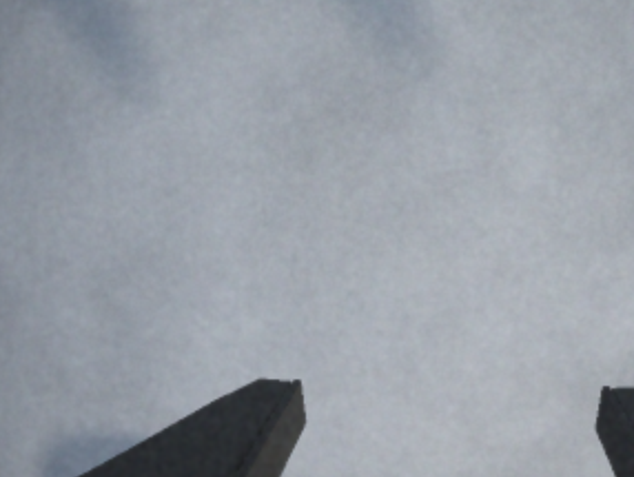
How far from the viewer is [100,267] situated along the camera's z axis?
0.155 metres

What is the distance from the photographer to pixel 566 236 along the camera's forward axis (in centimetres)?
11.4

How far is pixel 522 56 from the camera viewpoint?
0.350 ft

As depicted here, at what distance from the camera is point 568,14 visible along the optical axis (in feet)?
0.330

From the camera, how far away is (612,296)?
11.4cm

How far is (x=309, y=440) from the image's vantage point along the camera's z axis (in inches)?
5.94

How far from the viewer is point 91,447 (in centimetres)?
18.2
